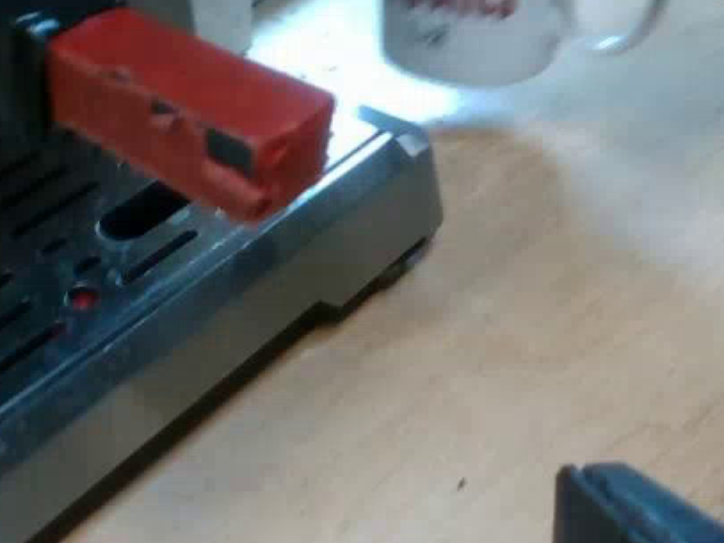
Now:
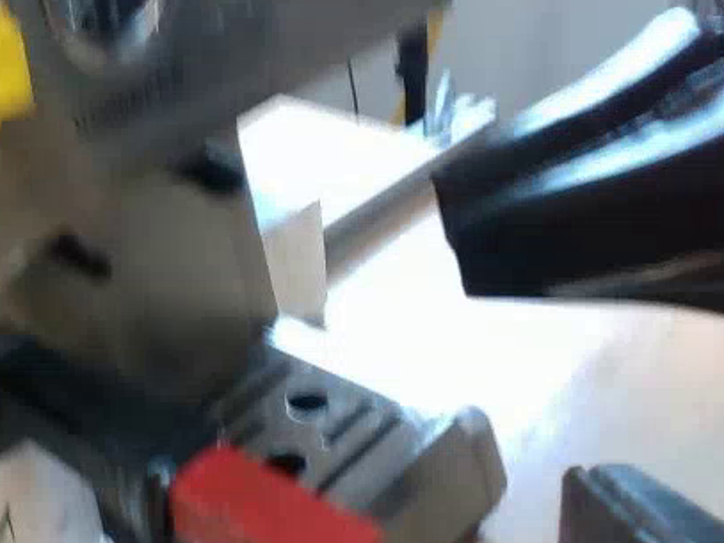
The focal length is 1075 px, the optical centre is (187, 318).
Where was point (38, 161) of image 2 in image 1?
out of view
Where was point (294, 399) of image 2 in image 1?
hidden
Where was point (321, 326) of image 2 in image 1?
hidden
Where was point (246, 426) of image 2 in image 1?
hidden
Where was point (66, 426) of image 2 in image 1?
out of view
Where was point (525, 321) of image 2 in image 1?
hidden
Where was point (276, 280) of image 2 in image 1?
out of view
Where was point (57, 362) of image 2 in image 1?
out of view
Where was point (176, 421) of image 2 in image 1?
out of view
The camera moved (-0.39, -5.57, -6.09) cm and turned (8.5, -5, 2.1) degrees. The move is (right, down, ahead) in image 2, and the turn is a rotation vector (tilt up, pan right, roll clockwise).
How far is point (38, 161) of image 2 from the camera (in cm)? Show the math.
Match in image 1: out of view, so can't triangulate
Depth ≈ 26.8 cm
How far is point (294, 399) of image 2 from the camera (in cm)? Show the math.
Match in image 1: hidden, so can't triangulate
Depth ≈ 49.3 cm
